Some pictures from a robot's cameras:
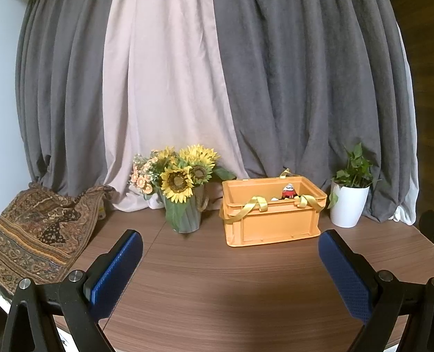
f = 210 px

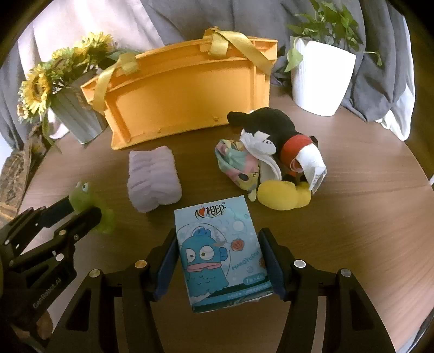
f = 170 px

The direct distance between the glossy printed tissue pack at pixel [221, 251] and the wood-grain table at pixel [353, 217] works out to 6.5 inches.
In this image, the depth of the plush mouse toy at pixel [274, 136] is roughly 6.4 inches.
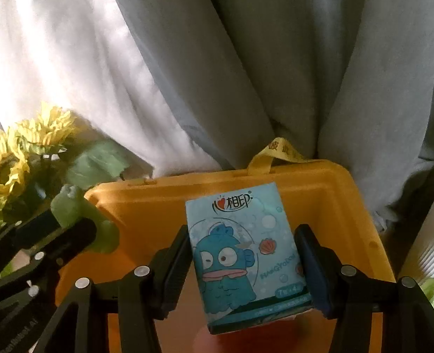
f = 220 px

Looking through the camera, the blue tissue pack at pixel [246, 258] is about 3.7 inches away.
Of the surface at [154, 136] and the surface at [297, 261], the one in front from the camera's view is the surface at [297, 261].
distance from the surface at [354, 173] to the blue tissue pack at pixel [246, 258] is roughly 6.3 inches
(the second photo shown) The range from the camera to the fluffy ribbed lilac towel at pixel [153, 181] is 6.2 inches.
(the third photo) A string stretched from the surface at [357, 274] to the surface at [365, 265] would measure 2.4 inches.
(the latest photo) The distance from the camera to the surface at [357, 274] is 2.6 inches.
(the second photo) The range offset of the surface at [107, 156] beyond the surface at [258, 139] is 3.7 inches.
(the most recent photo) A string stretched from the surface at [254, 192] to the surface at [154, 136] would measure 8.2 inches.
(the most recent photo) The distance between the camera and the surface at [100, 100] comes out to 8.9 inches.
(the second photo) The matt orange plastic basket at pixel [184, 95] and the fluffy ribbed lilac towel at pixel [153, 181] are 5.4 inches apart.
